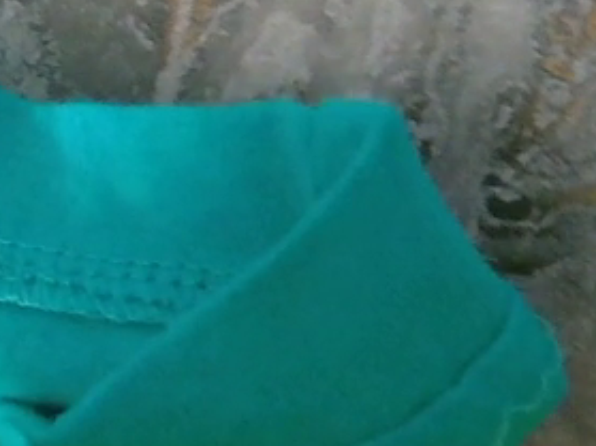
**Question:** Say the depth of point x=342, y=86. Report lengths in cm. Just the number.
**Answer:** 9.2

**Question:** Judging from the image, how far is point x=554, y=282 from point x=342, y=86? Report lengths in cm. Just the number.
**Answer:** 3.0

**Question:** Checking: how far is point x=554, y=282 from my camera right now? Report lengths in cm. Just the number.
**Answer:** 8.7

